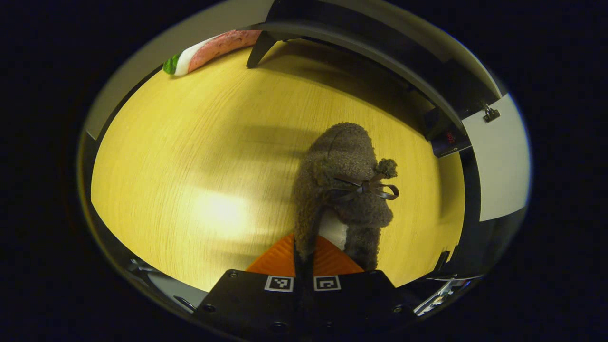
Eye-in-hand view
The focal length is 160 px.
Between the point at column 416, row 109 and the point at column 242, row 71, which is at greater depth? The point at column 416, row 109, it's more distant.
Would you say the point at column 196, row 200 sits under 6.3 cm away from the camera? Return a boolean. False
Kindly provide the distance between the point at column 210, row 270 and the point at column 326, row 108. ~33.1 cm
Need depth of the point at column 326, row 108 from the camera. It's about 23.8 cm away.
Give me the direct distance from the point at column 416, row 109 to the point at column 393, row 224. Just about 43.6 cm.
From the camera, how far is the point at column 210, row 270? Looks like 12.6 cm.
